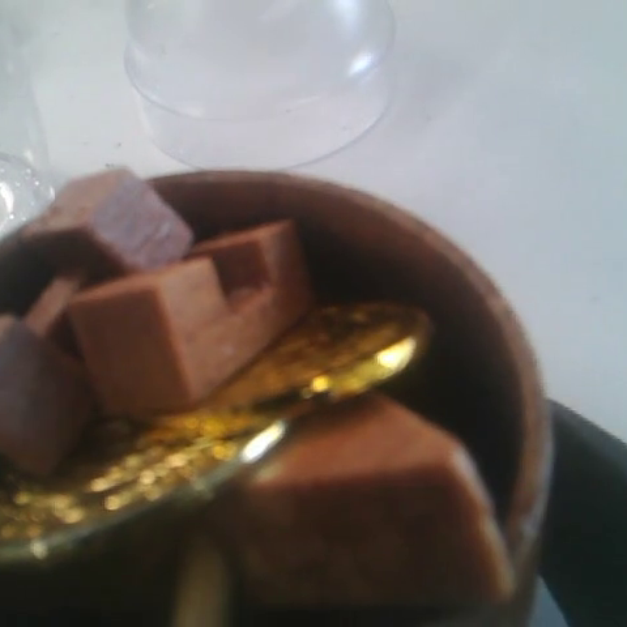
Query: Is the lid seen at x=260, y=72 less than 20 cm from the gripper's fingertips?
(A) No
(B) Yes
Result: B
